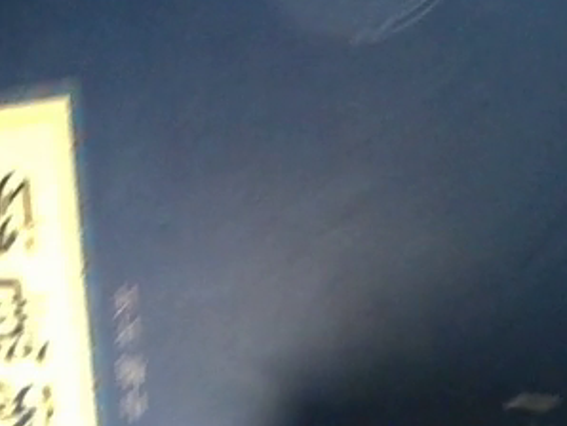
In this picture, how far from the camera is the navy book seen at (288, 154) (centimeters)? Maybe 10.4 cm.
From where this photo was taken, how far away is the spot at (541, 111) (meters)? Maybe 0.089 m.
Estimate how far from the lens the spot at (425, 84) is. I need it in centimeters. It's roughly 9.5 cm from the lens.
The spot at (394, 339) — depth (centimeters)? It's about 10.0 cm away.
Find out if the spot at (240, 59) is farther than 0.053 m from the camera Yes
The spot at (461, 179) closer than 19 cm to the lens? Yes
